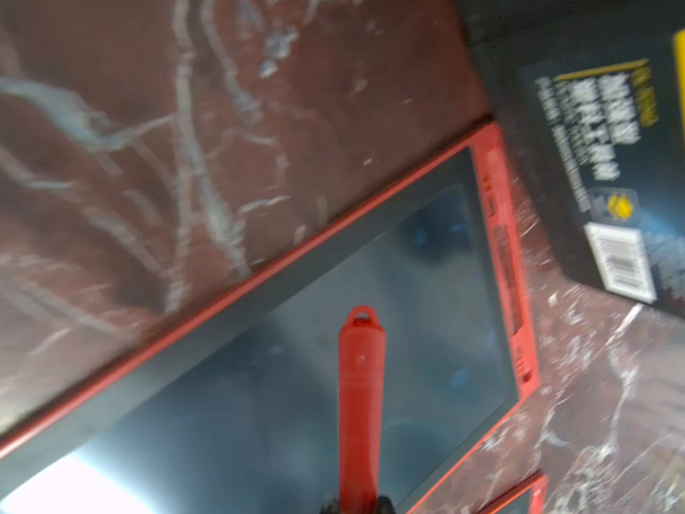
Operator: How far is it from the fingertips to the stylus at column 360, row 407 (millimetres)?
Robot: About 33 mm.
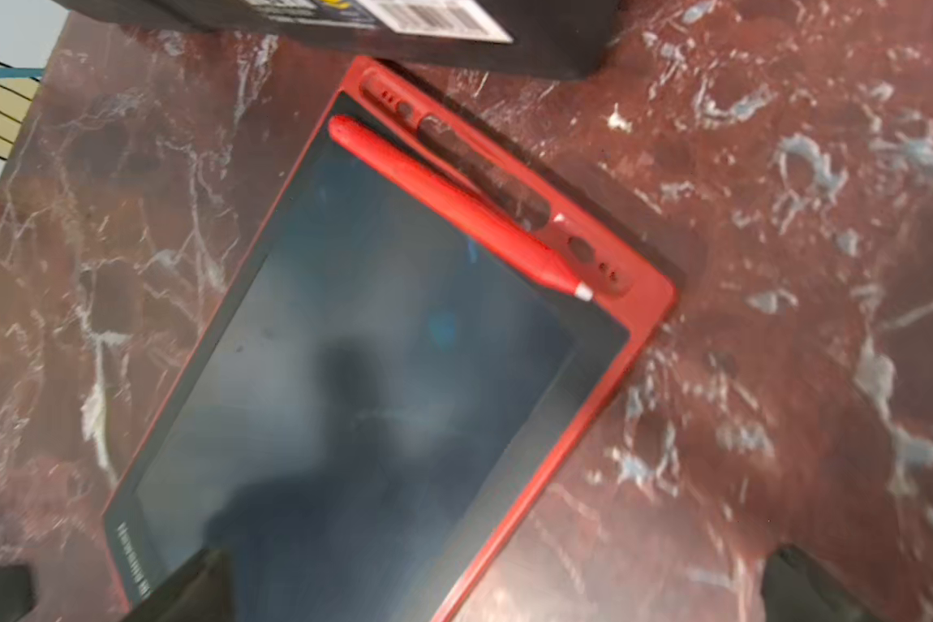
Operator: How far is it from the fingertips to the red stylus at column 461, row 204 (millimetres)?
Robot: About 97 mm.
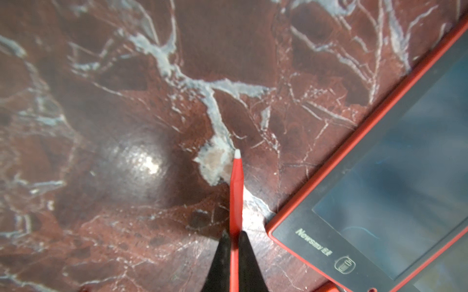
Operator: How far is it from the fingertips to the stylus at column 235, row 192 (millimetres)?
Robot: About 30 mm.
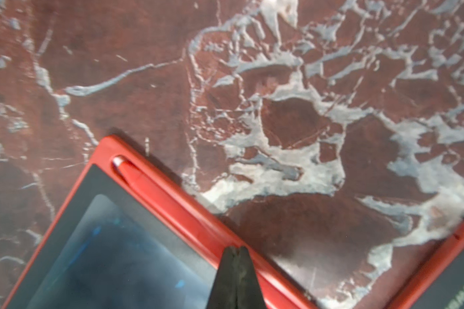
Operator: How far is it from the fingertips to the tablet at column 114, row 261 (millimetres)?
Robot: About 63 mm.
